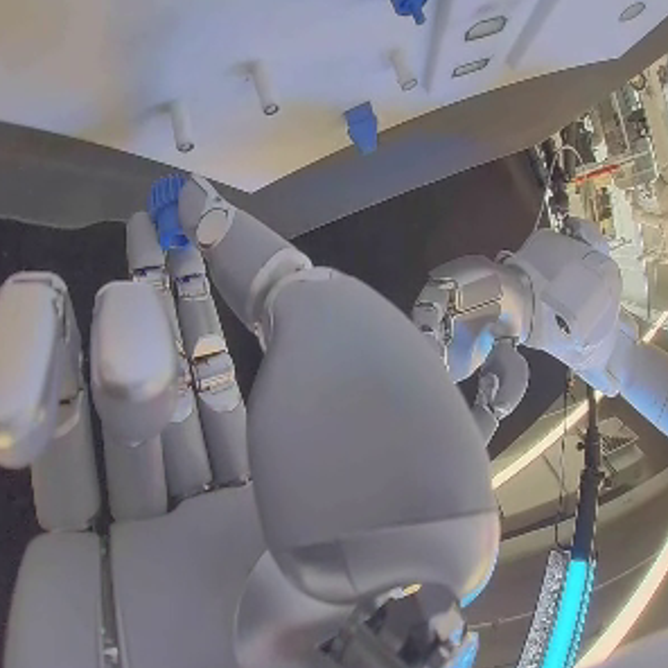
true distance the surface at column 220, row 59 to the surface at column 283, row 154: 128 mm
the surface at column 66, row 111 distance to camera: 77 mm
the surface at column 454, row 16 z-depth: 108 mm
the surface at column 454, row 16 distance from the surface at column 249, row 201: 254 mm
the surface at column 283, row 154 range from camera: 225 mm
